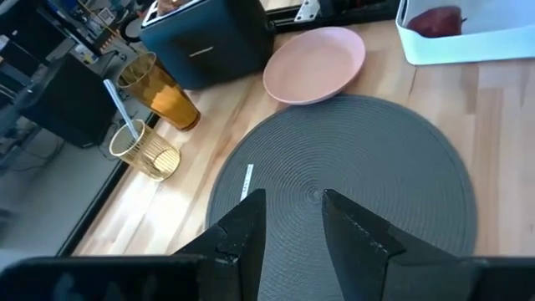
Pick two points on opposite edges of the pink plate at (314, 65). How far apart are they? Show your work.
True size ≈ 19.5 cm
Opposite edges: (264, 86), (363, 46)
Size in pixels = sqrt((363 - 264)^2 + (86 - 46)^2) = 107 px
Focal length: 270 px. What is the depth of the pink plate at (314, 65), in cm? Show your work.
Depth = focal length * true size / size in pixels = 270 * 19.5 / 107 = 49.2 cm
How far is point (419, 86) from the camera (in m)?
0.417
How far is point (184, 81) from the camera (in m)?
0.622
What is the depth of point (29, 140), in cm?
294.4
